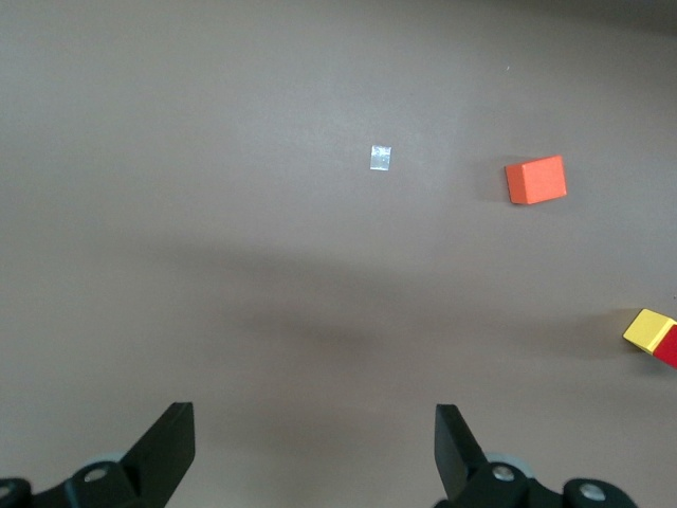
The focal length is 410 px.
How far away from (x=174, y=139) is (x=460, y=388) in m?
0.511

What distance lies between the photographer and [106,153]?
1.680 feet

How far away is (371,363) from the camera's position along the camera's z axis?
1.871 feet

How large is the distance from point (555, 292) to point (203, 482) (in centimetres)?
57.0

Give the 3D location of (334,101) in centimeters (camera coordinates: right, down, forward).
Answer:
(-0.9, -19.7, 51.1)

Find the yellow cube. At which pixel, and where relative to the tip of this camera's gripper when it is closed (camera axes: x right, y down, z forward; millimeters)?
(647, 329), offset (422, 33, 383)

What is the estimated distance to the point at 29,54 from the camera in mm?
490

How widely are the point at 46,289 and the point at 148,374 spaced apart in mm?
174

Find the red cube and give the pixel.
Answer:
[670,348]

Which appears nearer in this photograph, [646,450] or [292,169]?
[292,169]

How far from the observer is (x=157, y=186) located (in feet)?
1.709

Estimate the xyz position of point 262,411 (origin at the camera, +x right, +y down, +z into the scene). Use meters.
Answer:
(-0.111, 0.215, 0.577)

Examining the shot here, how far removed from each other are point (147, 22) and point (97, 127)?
0.461 ft

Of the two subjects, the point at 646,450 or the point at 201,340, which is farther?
the point at 646,450

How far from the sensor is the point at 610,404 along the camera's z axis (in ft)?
1.949

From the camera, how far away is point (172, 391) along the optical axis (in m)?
0.567

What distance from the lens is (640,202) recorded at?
1.790 feet

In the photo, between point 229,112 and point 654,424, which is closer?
point 229,112

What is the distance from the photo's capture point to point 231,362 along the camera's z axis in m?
0.563
